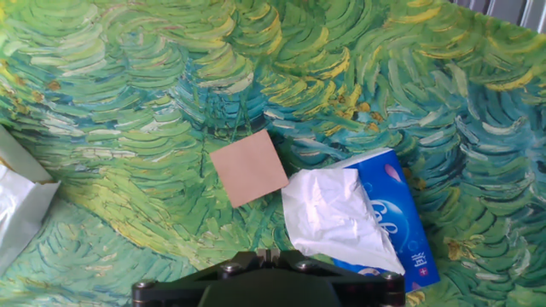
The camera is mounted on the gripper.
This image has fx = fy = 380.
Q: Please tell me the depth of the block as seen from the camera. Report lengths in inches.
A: 14.5 in
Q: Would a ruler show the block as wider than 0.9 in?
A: yes
